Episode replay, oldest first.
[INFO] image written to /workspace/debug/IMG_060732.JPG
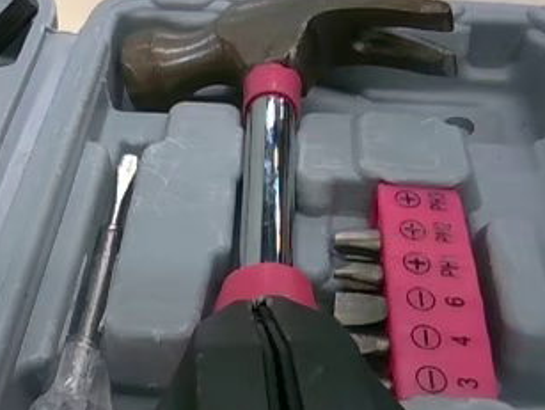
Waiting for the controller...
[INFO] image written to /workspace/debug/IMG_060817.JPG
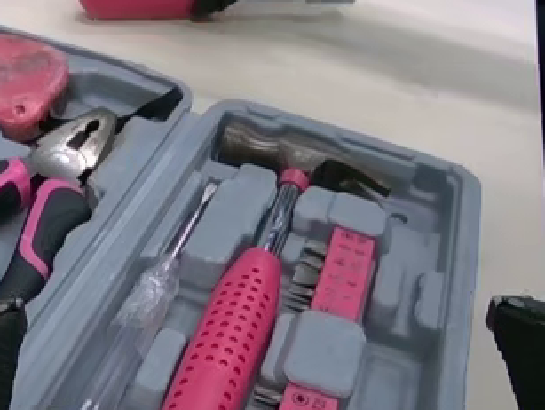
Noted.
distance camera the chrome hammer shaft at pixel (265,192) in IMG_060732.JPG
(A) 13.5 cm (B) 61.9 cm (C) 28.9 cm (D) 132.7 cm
(A) 13.5 cm

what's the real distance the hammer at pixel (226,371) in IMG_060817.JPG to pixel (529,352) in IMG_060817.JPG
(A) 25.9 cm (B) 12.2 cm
(B) 12.2 cm

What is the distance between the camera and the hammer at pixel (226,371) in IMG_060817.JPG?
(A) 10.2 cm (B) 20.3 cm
(B) 20.3 cm

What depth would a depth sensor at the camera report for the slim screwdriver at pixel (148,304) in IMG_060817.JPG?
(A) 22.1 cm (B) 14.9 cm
(A) 22.1 cm

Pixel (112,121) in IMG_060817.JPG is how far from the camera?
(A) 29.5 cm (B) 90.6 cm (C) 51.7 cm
(A) 29.5 cm

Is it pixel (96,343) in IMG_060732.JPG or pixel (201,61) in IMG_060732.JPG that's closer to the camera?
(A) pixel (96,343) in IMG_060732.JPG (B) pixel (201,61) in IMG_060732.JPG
(A) pixel (96,343) in IMG_060732.JPG

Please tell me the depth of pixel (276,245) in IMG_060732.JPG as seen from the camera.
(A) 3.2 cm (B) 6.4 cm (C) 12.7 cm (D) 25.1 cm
(C) 12.7 cm

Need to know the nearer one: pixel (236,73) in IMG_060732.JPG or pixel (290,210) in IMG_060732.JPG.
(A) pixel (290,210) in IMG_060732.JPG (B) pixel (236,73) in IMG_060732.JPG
(A) pixel (290,210) in IMG_060732.JPG

